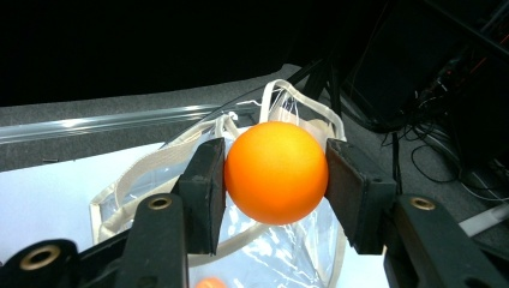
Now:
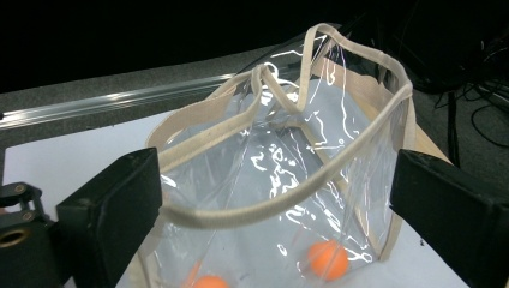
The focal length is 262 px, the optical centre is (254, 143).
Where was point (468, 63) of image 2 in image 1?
[407, 108]
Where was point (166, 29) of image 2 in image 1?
[133, 59]
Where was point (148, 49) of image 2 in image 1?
[112, 77]
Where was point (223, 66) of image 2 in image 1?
[189, 98]
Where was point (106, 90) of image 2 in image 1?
[62, 115]
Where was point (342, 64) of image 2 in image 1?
[295, 113]
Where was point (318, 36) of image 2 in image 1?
[276, 89]
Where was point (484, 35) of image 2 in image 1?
[416, 86]
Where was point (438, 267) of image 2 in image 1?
out of view
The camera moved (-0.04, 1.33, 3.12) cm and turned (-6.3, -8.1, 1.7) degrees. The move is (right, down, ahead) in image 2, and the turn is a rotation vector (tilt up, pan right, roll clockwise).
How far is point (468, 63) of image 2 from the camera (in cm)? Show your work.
Same point in image 1: (407, 108)
Lens distortion: small
Corrected for the turn = (407, 108) rotated by (6.3, 8.1, -1.7) degrees = (464, 67)
Disparity in x = 464 - 468 = -4 px, too small to triangulate
Estimated depth ≈ 135.1 cm
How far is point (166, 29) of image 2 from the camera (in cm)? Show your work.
Same point in image 1: (133, 59)
Lens distortion: small
Corrected for the turn = (133, 59) rotated by (6.3, 8.1, -1.7) degrees = (169, 35)
Disparity in y = 35 - 29 = 6 px, too small to triangulate
Estimated depth ≈ 109.7 cm
